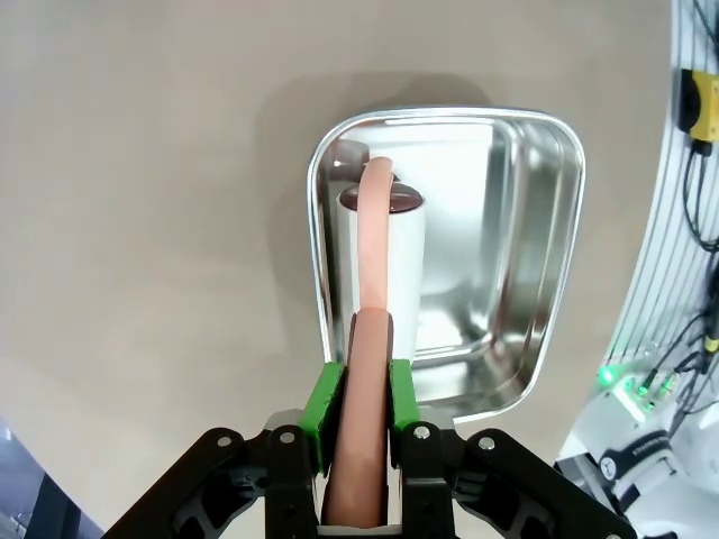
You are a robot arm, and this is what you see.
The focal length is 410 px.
> Estimate the distance from the camera to the surface at (403,352).
A. 851 mm
B. 214 mm
C. 339 mm
D. 537 mm
B
> Quick one: depth of the surface at (89,367)?
A. 150 mm
B. 259 mm
C. 86 mm
D. 50 mm
B
> Please identify which of the surface at (210,372) and the surface at (572,75) is nearest the camera.
A. the surface at (572,75)
B. the surface at (210,372)
A
> how far is the surface at (89,367) from the surface at (289,53) in real life
A. 134 mm
B. 261 mm
B
